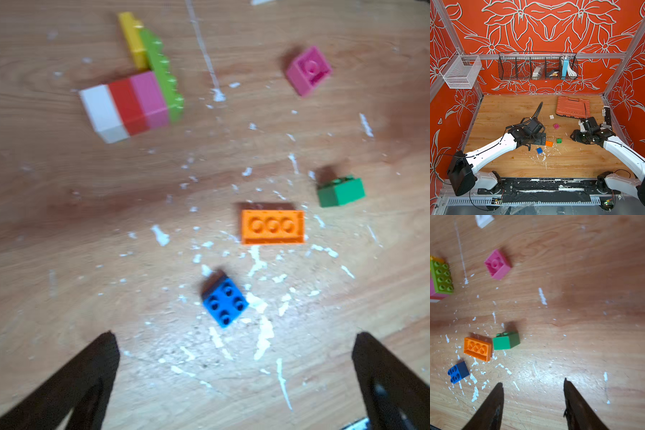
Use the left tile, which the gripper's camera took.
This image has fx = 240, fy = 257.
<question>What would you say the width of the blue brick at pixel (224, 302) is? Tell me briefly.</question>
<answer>Maybe 31 mm.</answer>
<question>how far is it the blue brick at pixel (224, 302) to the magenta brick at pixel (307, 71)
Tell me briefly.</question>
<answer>My estimate is 225 mm.</answer>
